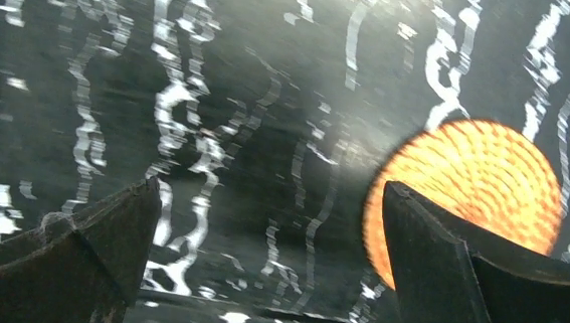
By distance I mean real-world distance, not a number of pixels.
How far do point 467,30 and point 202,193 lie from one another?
156mm

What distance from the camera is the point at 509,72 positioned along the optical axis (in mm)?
217

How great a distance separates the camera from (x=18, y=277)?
74 millimetres

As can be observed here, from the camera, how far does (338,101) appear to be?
0.709 feet

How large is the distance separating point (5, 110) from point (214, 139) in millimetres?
100

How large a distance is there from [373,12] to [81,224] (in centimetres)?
16.1

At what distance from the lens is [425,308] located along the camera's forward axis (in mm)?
106

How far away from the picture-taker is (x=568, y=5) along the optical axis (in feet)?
0.685

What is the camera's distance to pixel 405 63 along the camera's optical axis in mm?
213

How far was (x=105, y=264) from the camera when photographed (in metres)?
0.107

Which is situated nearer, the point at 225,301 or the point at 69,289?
the point at 69,289

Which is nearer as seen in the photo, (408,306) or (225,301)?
(408,306)

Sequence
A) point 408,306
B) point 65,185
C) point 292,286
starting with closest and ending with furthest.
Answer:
1. point 408,306
2. point 65,185
3. point 292,286

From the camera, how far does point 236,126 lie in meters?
0.217

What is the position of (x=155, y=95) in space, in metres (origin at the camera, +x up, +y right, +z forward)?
(0.032, -0.063, 0.210)

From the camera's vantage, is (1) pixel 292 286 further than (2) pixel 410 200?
Yes

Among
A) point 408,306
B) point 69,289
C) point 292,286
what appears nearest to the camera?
point 69,289

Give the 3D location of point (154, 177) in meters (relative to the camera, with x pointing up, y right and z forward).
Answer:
(-0.008, -0.066, 0.221)

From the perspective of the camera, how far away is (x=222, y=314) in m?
0.251

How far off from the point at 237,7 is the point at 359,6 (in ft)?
0.189

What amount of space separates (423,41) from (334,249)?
11.8cm

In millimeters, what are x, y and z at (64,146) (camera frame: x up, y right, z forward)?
(8, -108, 215)

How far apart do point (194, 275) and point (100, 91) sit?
108mm
